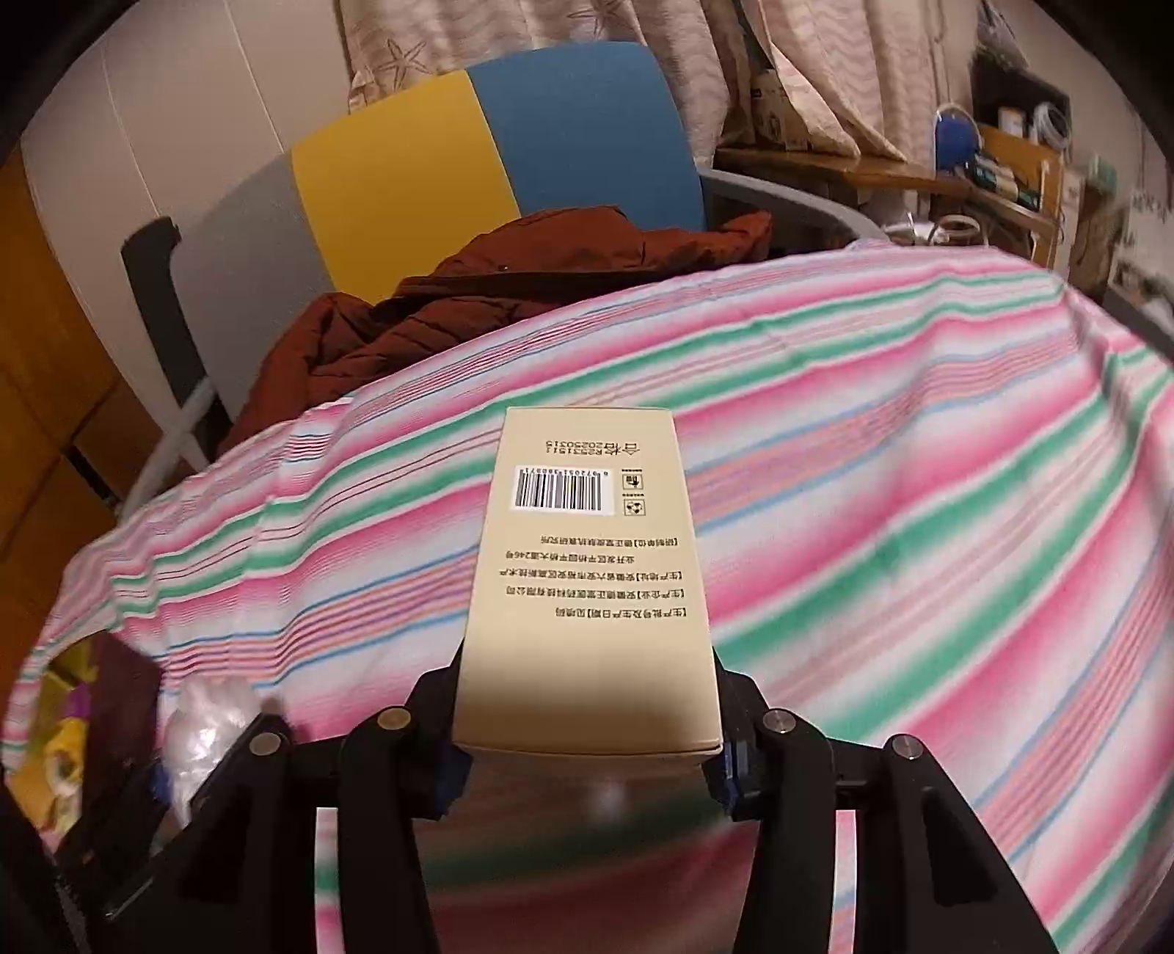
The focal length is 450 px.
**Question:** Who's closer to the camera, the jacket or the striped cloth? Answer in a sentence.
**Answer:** Between the jacket and the striped cloth, the one closer to the camera is the striped cloth.

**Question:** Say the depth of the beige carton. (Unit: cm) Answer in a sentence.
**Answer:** The camera is separated from the beige carton by 9.5 cm.

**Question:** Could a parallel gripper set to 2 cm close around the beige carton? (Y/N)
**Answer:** N

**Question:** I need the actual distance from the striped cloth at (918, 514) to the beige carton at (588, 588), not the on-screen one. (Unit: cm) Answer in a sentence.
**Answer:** A straight line from the striped cloth to the beige carton would be 14.9 cm long.

